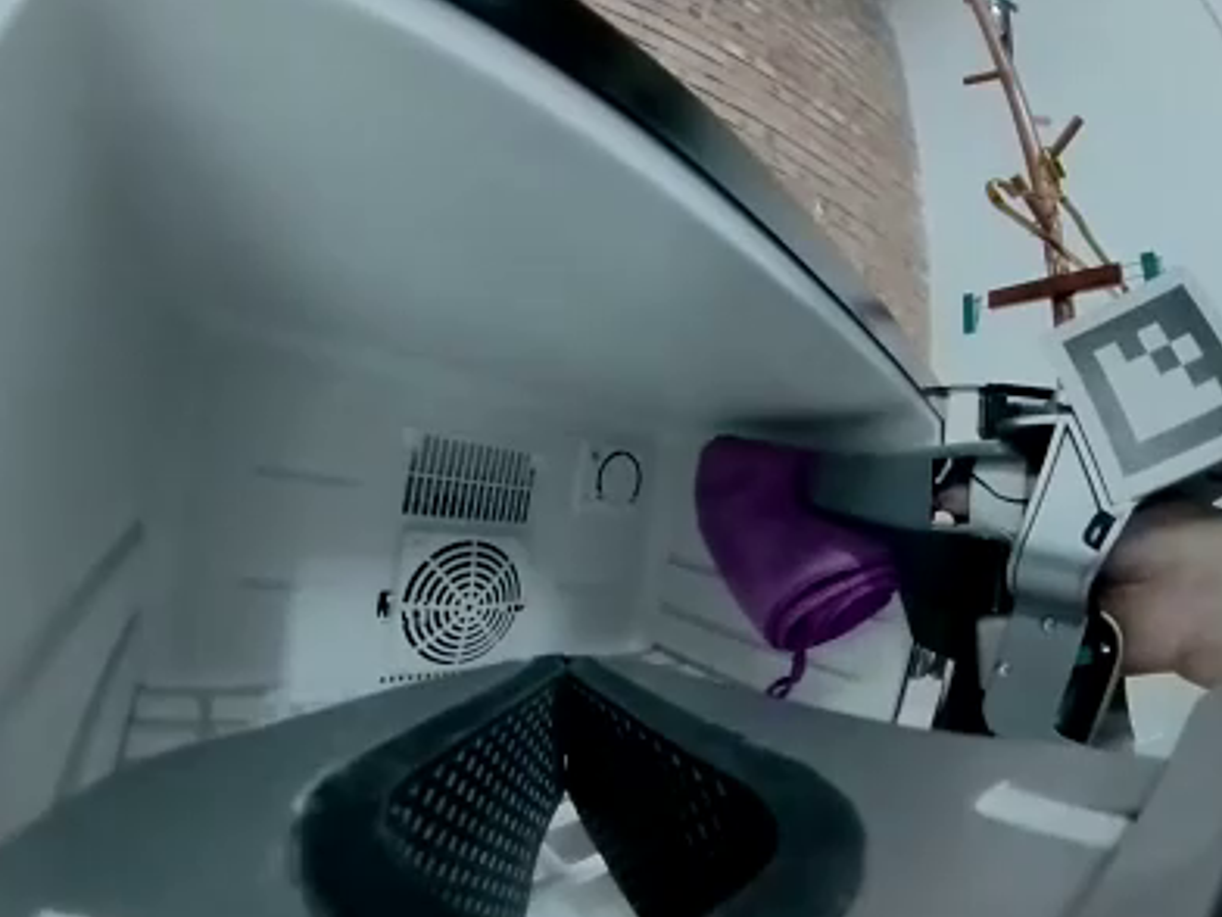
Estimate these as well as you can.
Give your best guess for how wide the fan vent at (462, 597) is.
8.5 cm
